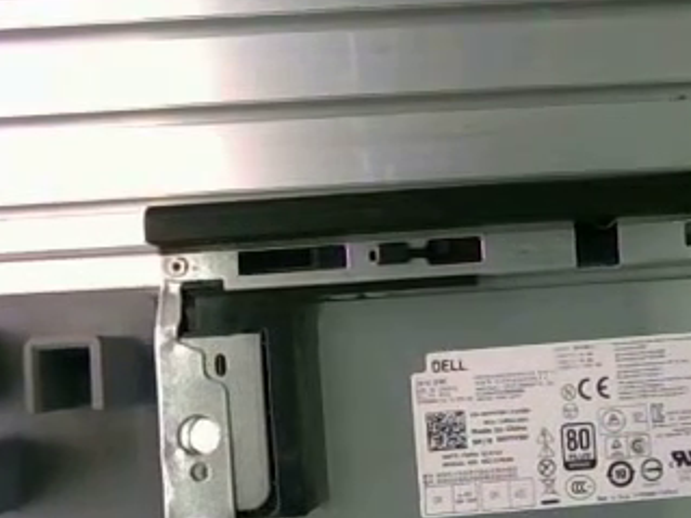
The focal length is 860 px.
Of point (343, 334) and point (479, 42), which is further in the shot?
point (479, 42)

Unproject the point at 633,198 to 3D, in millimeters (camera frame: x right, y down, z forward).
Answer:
(71, -15, 206)

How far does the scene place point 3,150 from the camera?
15.97 inches

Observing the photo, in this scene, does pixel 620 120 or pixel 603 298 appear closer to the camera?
pixel 603 298

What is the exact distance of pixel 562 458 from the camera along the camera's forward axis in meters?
0.21

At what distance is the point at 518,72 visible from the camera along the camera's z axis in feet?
1.26

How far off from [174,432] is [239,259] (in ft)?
0.15

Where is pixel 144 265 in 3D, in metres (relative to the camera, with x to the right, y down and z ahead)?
(-0.087, 0.004, 0.393)

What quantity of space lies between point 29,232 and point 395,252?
24.1 centimetres

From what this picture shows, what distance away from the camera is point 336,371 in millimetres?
221

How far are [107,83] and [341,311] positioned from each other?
0.745 ft

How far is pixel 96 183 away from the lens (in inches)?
15.72

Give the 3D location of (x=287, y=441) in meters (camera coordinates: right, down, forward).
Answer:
(-0.014, 0.045, 0.212)

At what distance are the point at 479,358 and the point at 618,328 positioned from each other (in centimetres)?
3.7

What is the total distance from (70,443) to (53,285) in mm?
70

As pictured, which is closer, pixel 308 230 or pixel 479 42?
pixel 308 230

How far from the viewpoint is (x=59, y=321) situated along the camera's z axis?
391 millimetres

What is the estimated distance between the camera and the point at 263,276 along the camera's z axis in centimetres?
21.7

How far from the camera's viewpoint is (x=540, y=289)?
217mm

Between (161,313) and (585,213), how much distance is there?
0.352 feet

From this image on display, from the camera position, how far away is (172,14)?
0.40 metres
